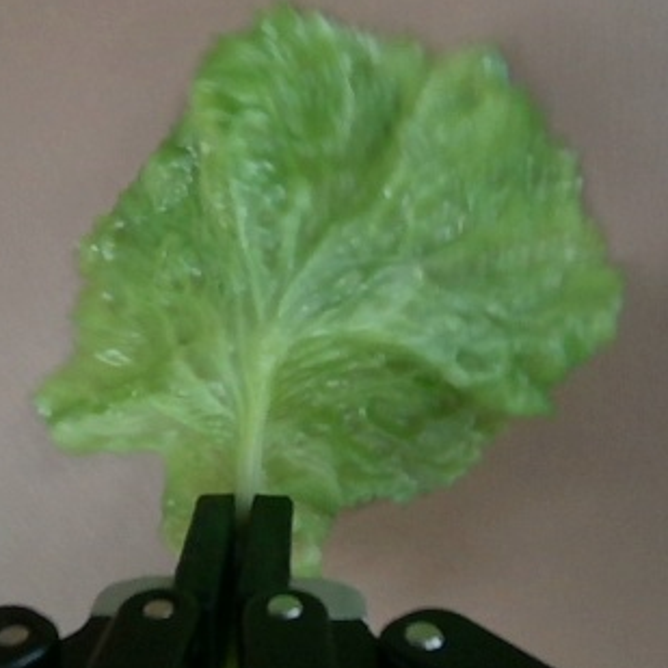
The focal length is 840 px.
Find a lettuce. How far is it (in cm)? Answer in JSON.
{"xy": [353, 273], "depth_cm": 19.2}
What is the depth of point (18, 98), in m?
0.210
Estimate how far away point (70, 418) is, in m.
0.199
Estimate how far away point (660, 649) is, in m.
0.189
